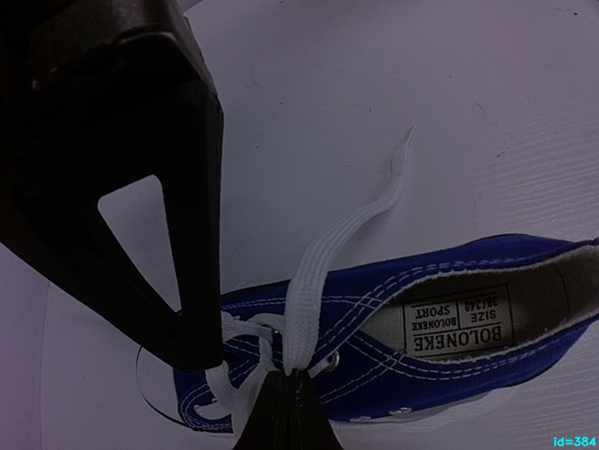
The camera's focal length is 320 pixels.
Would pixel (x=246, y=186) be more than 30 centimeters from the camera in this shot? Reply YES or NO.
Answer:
NO
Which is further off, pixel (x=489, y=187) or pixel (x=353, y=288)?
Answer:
pixel (x=489, y=187)
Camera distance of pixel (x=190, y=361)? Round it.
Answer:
around 9 centimeters
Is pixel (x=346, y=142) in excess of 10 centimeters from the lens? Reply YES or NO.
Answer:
YES
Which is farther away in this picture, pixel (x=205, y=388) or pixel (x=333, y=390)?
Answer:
pixel (x=205, y=388)
